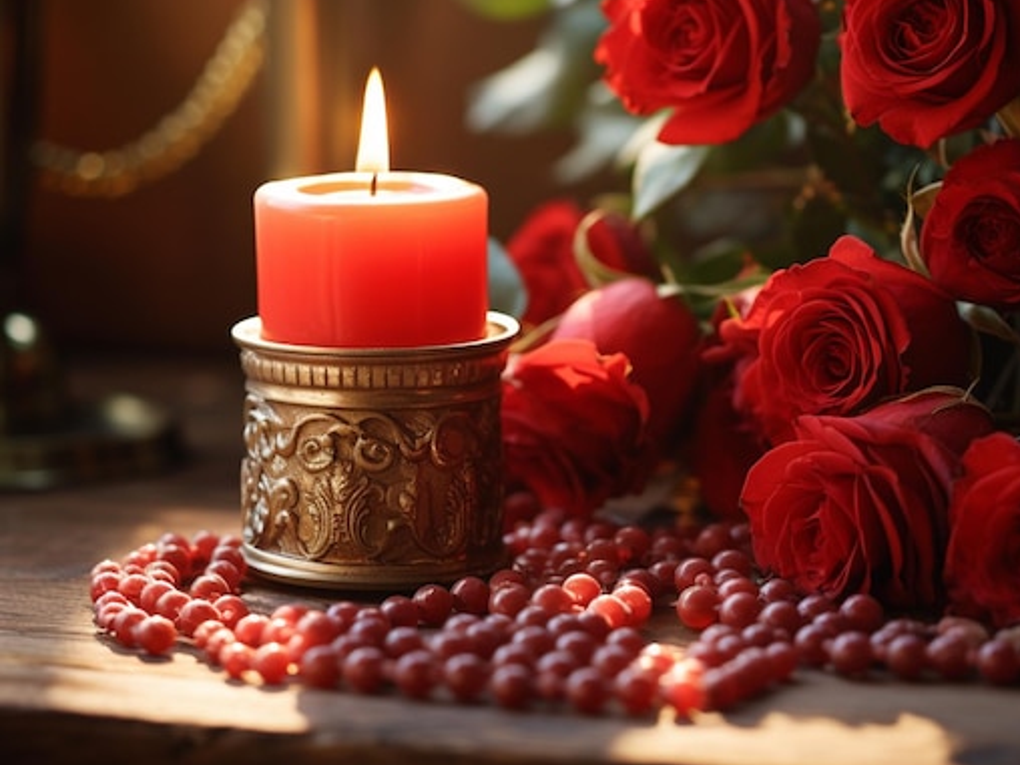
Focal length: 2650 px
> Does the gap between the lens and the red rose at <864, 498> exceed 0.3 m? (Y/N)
Y.
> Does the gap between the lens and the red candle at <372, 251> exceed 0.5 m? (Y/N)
Y.
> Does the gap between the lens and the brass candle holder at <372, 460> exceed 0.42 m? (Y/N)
Y.
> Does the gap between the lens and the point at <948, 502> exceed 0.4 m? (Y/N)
Y.
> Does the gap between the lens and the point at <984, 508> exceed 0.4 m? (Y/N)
Y.
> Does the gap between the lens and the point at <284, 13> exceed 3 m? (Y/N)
N.
